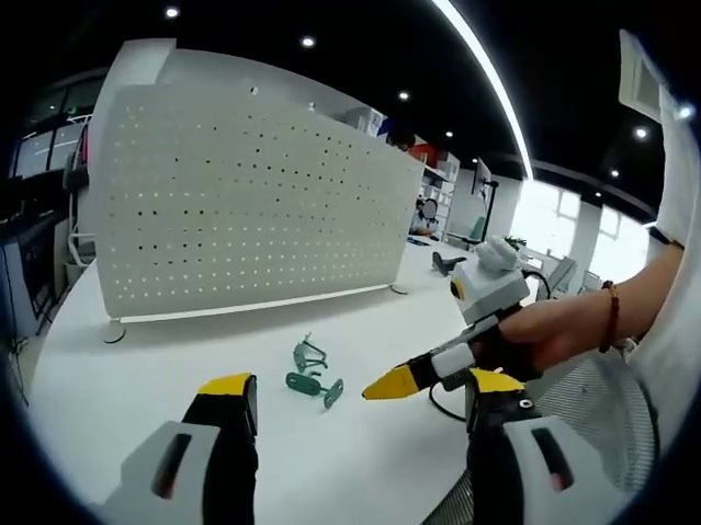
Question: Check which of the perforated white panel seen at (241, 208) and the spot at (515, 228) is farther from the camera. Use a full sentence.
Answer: Of the perforated white panel seen at (241, 208) and the spot at (515, 228), the one sitting further away is the spot at (515, 228).

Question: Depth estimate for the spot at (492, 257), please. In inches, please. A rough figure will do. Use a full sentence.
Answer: The camera is separated from the spot at (492, 257) by 7 in.

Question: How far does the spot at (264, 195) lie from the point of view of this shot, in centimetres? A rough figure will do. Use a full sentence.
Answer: From the lens, the spot at (264, 195) is about 36 cm away.

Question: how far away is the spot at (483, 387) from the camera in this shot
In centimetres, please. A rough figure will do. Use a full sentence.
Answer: The distance between the lens and the spot at (483, 387) is 8 cm.

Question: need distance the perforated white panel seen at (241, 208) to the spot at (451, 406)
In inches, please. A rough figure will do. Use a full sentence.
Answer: The distance from the perforated white panel seen at (241, 208) to the spot at (451, 406) is 17 in.

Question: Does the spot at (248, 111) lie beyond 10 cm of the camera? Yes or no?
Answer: Yes

